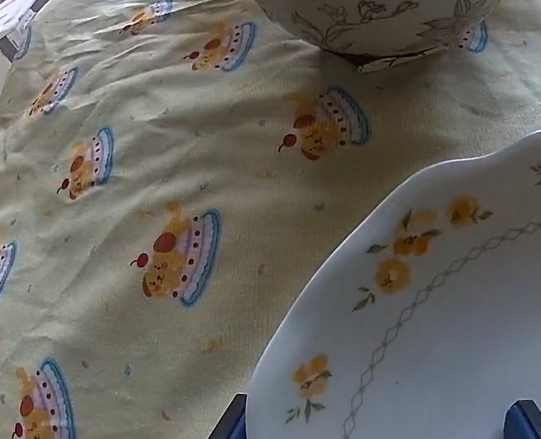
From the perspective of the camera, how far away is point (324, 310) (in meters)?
0.10

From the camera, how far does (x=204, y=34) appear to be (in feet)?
0.72

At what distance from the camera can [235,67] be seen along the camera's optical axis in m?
0.20

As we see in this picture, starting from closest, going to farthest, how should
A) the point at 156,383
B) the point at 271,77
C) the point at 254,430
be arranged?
the point at 254,430
the point at 156,383
the point at 271,77

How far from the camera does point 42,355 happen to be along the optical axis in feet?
0.52

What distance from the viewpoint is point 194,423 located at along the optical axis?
0.425ft

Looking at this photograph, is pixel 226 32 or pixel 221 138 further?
pixel 226 32

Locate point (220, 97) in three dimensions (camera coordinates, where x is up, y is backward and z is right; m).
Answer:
(0.056, -0.192, -0.025)

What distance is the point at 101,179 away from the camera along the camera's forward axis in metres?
0.19

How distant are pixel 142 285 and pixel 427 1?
0.14 meters

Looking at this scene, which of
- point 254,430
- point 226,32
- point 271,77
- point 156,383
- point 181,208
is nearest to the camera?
point 254,430

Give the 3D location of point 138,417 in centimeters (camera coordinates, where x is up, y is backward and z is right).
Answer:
(-6.7, -13.7, -5.1)

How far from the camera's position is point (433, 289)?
0.11m

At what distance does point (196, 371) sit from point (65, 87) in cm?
19.5

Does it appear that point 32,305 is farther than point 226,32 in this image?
No

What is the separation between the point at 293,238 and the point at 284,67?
8.8 centimetres

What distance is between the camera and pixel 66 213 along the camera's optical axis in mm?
189

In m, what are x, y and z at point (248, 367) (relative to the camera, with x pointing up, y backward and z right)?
(-0.047, -0.133, -0.008)

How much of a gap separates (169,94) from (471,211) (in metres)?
0.15

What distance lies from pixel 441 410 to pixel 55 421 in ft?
0.48

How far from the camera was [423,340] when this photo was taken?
108 mm

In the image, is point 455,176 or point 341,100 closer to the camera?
point 455,176

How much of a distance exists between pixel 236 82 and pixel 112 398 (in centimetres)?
14.3
